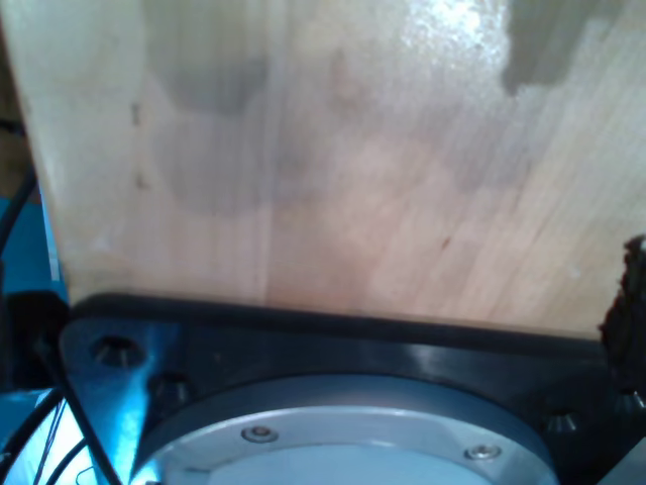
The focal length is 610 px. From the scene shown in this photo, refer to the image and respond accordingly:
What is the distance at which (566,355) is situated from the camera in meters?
0.138

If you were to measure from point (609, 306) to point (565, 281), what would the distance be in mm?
14

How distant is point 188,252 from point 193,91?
37mm

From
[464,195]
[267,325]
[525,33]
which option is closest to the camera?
[525,33]

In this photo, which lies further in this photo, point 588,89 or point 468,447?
point 468,447

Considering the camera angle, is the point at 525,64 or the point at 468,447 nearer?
the point at 525,64

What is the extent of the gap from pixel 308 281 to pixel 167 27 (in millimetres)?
58

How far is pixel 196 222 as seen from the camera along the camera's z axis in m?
0.118

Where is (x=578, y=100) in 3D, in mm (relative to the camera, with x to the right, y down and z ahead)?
(41, -23, 98)

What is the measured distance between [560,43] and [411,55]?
0.86 inches

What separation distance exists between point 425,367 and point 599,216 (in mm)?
50

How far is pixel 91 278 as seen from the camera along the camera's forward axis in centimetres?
12.9

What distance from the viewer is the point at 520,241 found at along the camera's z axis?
120 millimetres

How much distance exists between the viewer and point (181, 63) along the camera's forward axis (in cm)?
9.5

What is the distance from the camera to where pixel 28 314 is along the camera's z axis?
14.2 cm

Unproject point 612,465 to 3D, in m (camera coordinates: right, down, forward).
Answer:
(0.080, 0.060, 0.171)

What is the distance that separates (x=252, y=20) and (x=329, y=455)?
0.096 metres

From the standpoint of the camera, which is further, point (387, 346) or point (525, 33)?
point (387, 346)

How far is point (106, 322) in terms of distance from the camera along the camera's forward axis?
0.130m

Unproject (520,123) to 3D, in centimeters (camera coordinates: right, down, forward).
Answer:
(3.3, -2.0, 10.1)

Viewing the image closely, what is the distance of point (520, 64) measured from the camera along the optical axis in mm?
94

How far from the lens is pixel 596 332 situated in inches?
5.46

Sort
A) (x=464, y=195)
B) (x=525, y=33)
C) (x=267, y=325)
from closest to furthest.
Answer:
(x=525, y=33), (x=464, y=195), (x=267, y=325)
